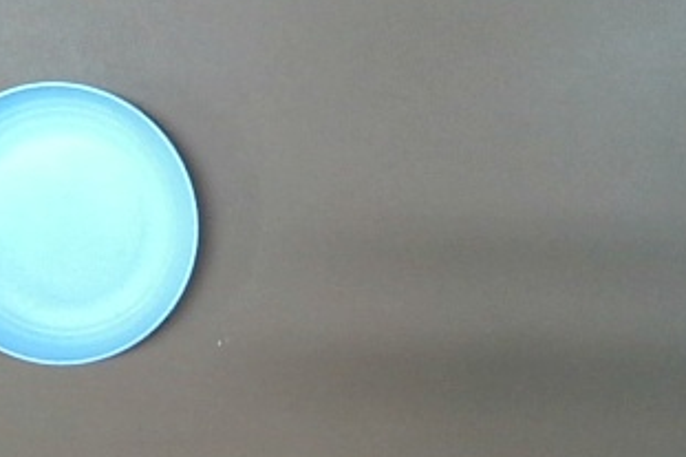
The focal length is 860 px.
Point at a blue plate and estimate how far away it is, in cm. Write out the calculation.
Pixel: (58, 206)
Opposite edges: (58, 82), (58, 363)
Span in pixels = 363 - 82 = 281 px
True span: about 19.8 cm
Distance = focal length * true span / span in pixels = 860 * 19.8 / 281 = 60.6 cm
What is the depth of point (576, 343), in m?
0.62
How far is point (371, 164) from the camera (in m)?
0.61
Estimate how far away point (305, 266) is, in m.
0.62
